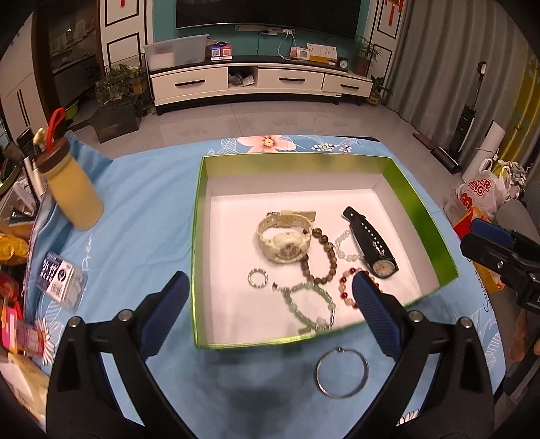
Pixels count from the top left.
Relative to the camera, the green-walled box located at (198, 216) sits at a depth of 18.7 cm.
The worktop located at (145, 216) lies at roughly 25.9 cm from the camera.
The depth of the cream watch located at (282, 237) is 21.1 cm.
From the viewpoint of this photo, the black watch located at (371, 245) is 23.3 cm away.
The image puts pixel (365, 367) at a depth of 16.0 cm.
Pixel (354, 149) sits 42.4 cm from the camera.
